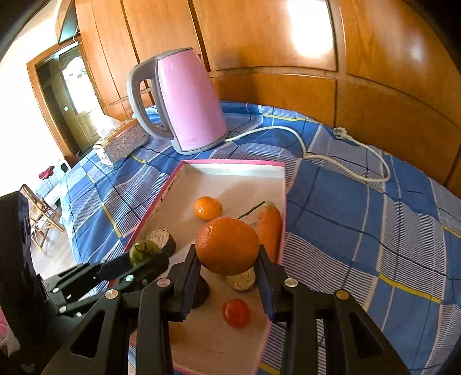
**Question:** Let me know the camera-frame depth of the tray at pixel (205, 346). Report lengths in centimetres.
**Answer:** 14 cm

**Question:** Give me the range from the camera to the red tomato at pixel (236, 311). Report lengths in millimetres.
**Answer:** 143 mm

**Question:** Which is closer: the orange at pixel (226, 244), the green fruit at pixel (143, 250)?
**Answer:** the orange

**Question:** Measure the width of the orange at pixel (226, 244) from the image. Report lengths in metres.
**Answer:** 0.04 m

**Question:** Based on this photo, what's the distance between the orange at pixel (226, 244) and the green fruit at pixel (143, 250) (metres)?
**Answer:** 0.09 m

